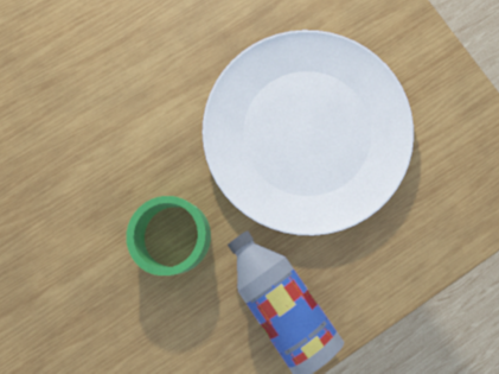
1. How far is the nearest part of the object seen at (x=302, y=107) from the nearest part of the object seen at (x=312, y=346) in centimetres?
1.8 cm
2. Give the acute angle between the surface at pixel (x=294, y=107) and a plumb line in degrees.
90 degrees
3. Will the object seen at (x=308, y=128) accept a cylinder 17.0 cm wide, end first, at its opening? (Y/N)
Y
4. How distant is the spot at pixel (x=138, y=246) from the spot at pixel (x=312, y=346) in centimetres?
23.5 cm
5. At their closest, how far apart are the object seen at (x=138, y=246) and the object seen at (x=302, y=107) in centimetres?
3.7 cm
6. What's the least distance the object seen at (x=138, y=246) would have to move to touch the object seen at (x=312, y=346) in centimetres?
2.6 cm
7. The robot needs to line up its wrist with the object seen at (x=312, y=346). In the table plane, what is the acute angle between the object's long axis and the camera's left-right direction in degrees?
55 degrees
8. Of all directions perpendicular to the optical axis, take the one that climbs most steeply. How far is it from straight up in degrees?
81 degrees
